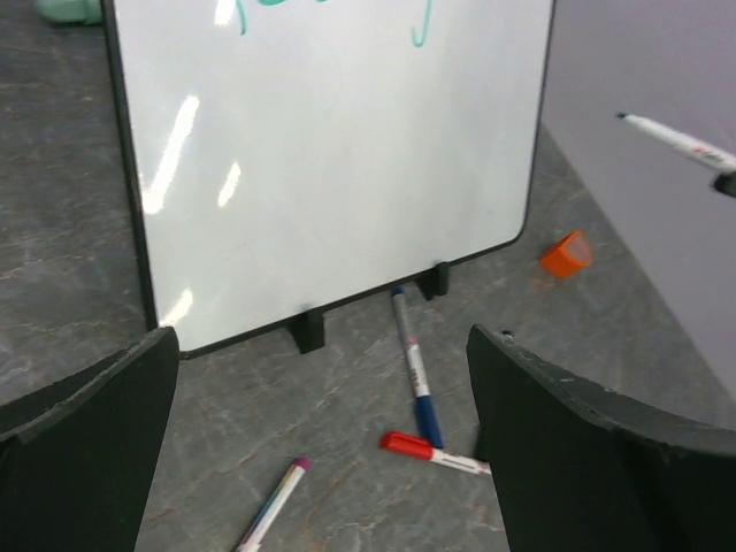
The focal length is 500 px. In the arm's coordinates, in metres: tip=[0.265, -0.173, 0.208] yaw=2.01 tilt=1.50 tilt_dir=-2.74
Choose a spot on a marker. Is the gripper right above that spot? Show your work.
Marker: pixel (428, 428)
Spot straight below the gripper: (181, 483)
Offset right in the image ≈ 0.180 m
Offset up in the image ≈ 0.057 m
Image right, in the arm's axes = (cos(yaw), sin(yaw)) = (cos(2.01), sin(2.01)) = (-0.425, 0.905)
Image up, in the arm's axes = (-sin(yaw), cos(yaw)) = (-0.905, -0.425)
Move = offset right × image right + offset up × image up = 0.180 × (-0.425, 0.905) + 0.057 × (-0.905, -0.425) = (-0.128, 0.139) m
Target = tip + move = (0.265, -0.173) + (-0.128, 0.139) = (0.137, -0.034) m
Length of the move = √((-0.128)² + 0.139²) = 0.189 m
Lined up (within 0.02 m)? 0.189 ≥ 0.02, so no
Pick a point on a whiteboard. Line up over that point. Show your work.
Whiteboard: pixel (334, 120)
Spot straight below the gripper: (181, 483)
Offset right in the image ≈ 0.041 m
Offset up in the image ≈ 0.212 m
Image right, in the arm's axes = (cos(yaw), sin(yaw)) = (cos(2.01), sin(2.01)) = (-0.425, 0.905)
Image up, in the arm's axes = (-sin(yaw), cos(yaw)) = (-0.905, -0.425)
Move = offset right × image right + offset up × image up = 0.041 × (-0.425, 0.905) + 0.212 × (-0.905, -0.425) = (-0.209, -0.053) m
Target = tip + move = (0.265, -0.173) + (-0.209, -0.053) = (0.056, -0.226) m
Length of the move = √((-0.209)² + (-0.053)²) = 0.216 m
Already lined up (within 0.02 m)? 0.216 ≥ 0.02, so no
